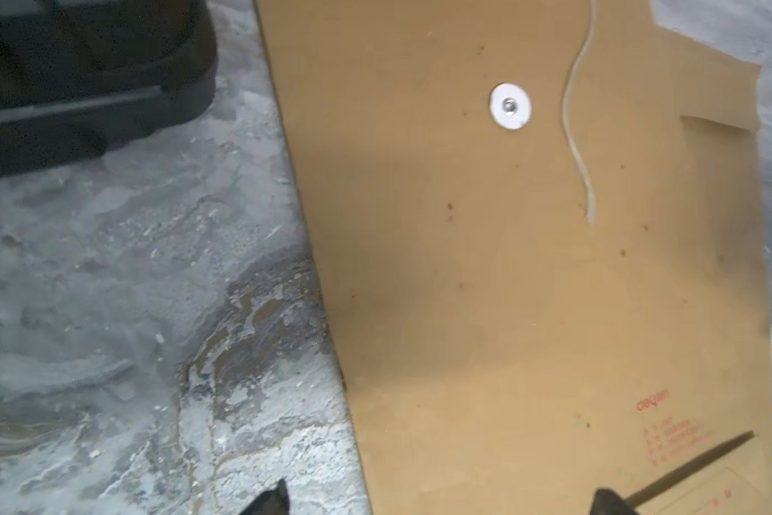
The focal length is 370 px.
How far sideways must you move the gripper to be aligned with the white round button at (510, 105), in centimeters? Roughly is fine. 4cm to the right or so.
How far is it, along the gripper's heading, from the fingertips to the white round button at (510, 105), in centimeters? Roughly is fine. Around 18cm to go.
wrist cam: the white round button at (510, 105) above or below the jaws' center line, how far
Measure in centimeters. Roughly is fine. 8cm up relative to the gripper axis.
